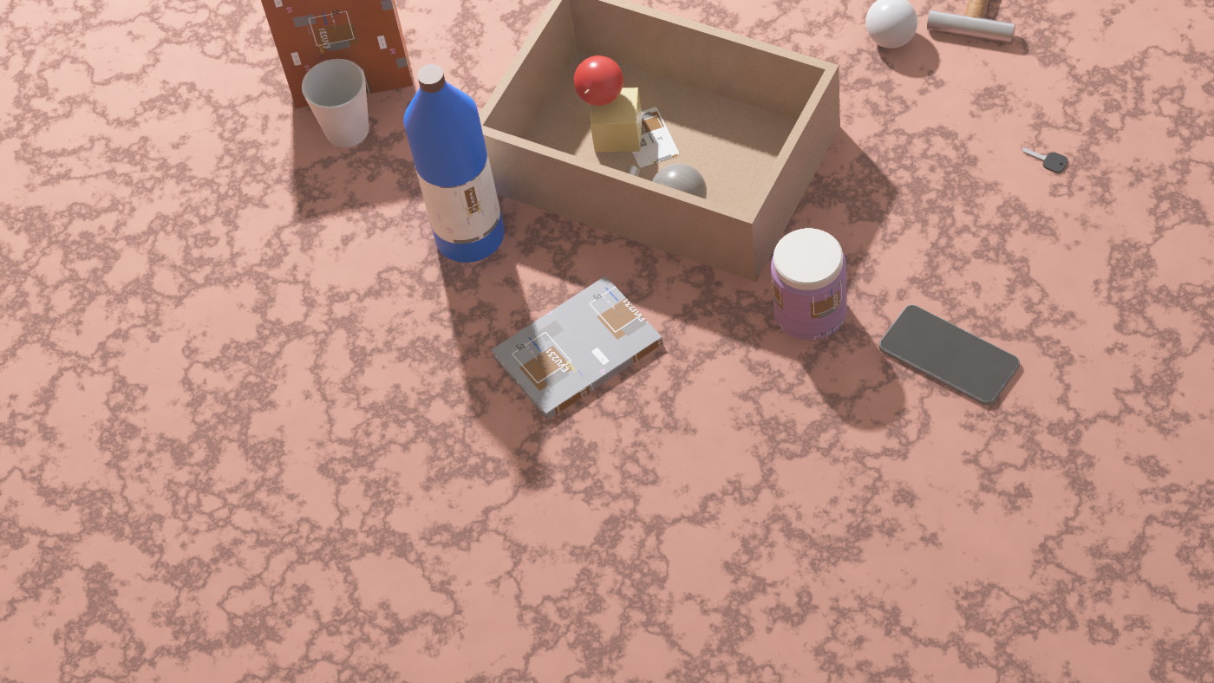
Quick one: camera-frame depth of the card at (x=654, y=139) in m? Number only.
3.00
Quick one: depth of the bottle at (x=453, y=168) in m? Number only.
2.77
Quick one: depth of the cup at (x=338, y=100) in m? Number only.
3.06
